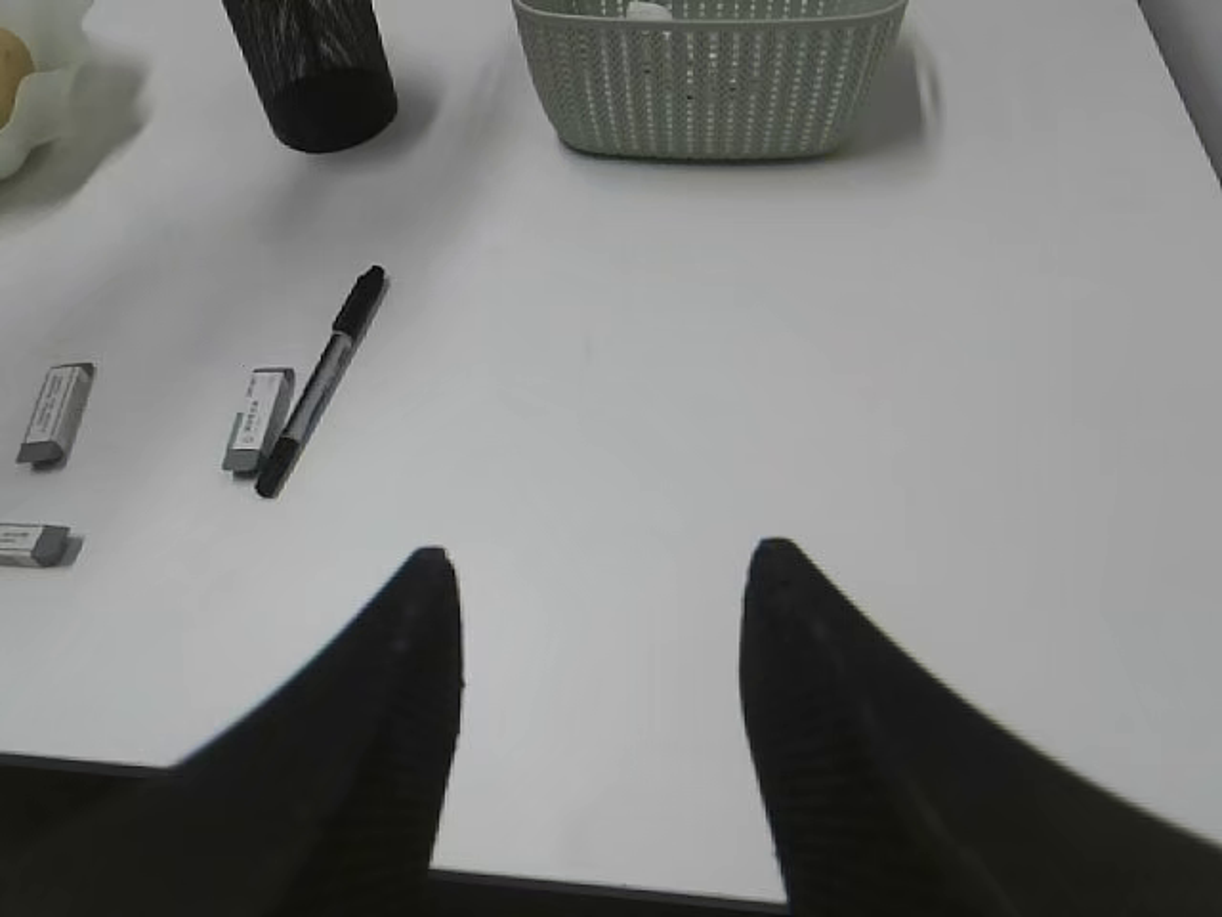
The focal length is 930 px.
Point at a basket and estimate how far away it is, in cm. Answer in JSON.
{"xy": [739, 77], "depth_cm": 46.6}
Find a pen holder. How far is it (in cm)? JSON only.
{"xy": [316, 56], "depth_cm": 50.5}
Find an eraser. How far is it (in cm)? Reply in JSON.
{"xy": [52, 428], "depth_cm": 41.2}
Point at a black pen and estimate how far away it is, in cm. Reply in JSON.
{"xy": [354, 316], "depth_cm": 44.8}
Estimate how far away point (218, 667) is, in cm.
35.1
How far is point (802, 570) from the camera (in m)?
0.110
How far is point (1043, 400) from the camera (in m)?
0.404
